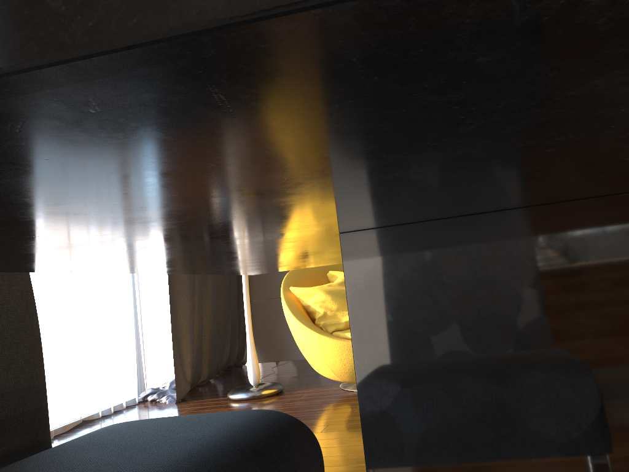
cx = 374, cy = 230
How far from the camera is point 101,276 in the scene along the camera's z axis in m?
3.95

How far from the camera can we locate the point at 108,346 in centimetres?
388

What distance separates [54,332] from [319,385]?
1804mm

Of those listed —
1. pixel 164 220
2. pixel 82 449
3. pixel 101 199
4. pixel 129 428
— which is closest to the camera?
pixel 101 199

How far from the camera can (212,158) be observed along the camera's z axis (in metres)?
0.24

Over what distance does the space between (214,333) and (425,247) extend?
4789mm

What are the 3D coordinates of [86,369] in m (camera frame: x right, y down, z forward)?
(-1.92, 0.93, 3.62)

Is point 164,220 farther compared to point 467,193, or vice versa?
point 467,193

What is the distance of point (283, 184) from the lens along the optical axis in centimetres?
31

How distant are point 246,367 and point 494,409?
5643mm

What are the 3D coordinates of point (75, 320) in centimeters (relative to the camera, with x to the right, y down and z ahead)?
(-198, 59, 357)

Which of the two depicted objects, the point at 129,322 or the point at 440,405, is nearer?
the point at 440,405

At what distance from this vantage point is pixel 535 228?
0.56 meters

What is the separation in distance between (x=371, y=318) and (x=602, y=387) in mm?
241

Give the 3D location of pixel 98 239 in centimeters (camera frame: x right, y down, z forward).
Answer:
(-22, 1, 44)

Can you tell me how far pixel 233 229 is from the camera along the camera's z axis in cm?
47

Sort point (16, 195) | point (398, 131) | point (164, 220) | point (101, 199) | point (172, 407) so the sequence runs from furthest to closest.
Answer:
point (172, 407) → point (164, 220) → point (101, 199) → point (16, 195) → point (398, 131)

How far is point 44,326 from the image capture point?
3.26 m

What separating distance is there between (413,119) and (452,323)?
1.24 feet

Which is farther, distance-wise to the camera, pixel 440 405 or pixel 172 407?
pixel 172 407

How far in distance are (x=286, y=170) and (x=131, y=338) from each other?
14.4 feet

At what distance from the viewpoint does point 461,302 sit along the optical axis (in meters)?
0.56

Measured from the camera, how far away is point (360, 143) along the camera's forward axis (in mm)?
246
